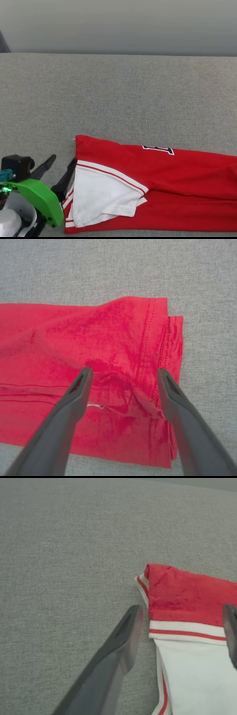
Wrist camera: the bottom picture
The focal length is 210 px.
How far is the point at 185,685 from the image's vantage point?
151mm

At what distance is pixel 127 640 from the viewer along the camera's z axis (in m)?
0.083

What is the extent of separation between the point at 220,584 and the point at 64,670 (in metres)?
0.162

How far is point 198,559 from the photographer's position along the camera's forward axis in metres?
0.239

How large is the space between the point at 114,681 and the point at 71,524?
23.5 cm

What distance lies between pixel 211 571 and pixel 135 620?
0.177 meters

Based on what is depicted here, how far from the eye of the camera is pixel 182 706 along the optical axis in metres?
0.144

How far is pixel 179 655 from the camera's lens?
16.4 cm

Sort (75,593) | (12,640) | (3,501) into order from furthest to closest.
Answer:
(3,501) > (75,593) > (12,640)

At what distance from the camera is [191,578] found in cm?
19.0

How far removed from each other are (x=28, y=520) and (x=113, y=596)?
0.148 m

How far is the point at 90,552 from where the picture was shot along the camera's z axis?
244 mm

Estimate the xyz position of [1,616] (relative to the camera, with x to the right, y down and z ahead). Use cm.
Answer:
(-9.7, 1.7, 20.4)

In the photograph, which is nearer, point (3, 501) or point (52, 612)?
point (52, 612)

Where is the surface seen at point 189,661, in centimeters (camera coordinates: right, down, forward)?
(5.8, 5.4, 16.1)

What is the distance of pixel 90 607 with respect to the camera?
0.206 m

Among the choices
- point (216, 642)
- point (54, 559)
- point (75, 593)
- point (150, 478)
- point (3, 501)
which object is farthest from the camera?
point (150, 478)

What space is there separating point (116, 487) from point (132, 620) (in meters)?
0.307

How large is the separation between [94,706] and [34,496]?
0.311 meters

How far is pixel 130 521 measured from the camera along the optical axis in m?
0.278

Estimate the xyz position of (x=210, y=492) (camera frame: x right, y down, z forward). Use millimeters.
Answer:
(172, -203, 362)

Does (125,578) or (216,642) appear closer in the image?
(216,642)

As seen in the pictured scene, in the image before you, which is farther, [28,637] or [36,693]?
[28,637]
